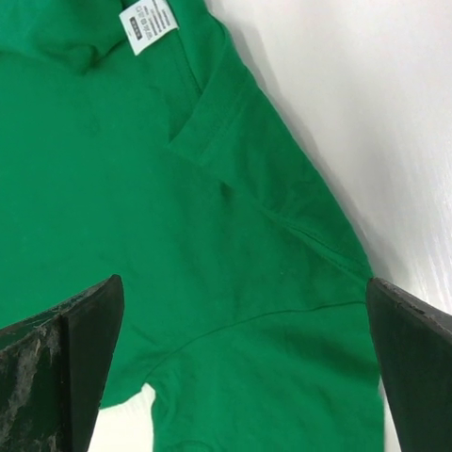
### Compared to the green cloth @ (70, 162), is the small white tag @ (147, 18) more to the left or to the right in this photo?
[A] left
[B] right
B

### Should the green cloth @ (70, 162) go down or up in the frame in order to reach the small white tag?
[A] down
[B] up
B

### Assess: does a 140 mm forward motion of the gripper leave the fingertips short of the small white tag?
[A] No
[B] Yes
B

